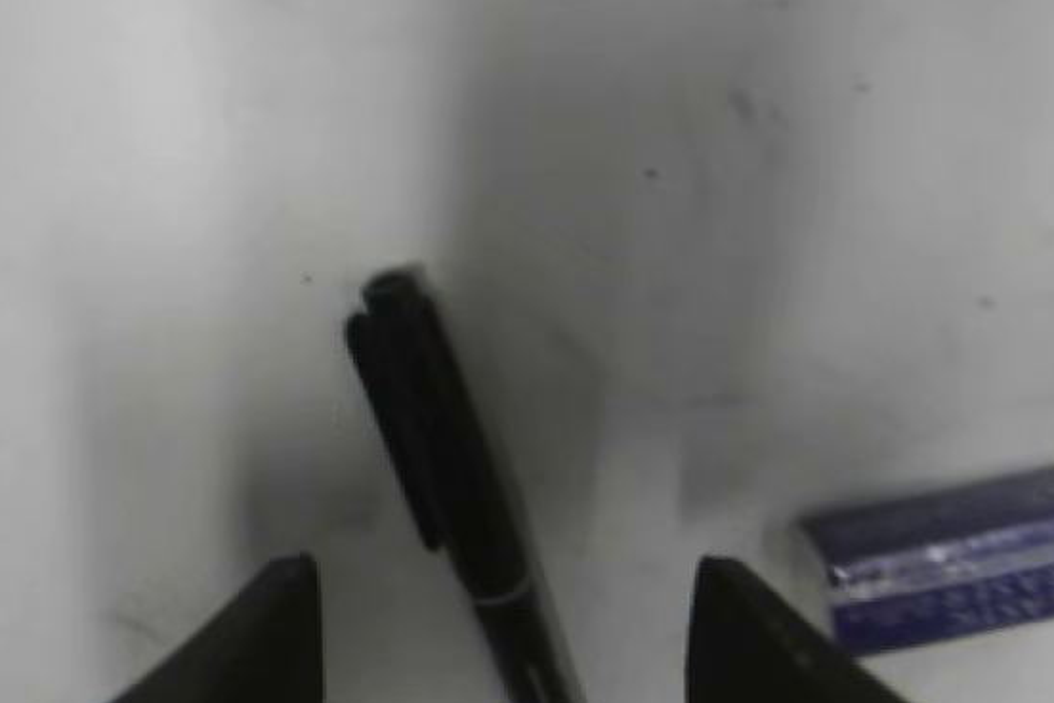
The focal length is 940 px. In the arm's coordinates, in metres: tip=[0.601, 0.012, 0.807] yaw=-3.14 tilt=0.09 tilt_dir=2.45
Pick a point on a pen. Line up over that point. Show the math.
Pen: pixel (400, 350)
Spot straight below the gripper: (490, 527)
Offset right in the picture ~ -0.013 m
Offset up in the picture ~ 0.030 m
Picture right, in the arm's axes = (cos(yaw), sin(yaw)) = (cos(-3.14), sin(-3.14)) = (-1.000, -0.002)
Picture up, in the arm's axes = (-sin(yaw), cos(yaw)) = (0.002, -1.000)
Move = offset right * picture right + offset up * picture up = -0.013 * (-1.000, -0.002) + 0.030 * (0.002, -1.000) = (0.013, -0.030) m
New position = tip + move = (0.601, 0.012) + (0.013, -0.030) = (0.614, -0.018) m
Distance to move = sqrt(0.013**2 + (-0.030)**2) = 0.033 m
Lined up to begin with (within 0.02 m)? 0.033 >= 0.02, so no
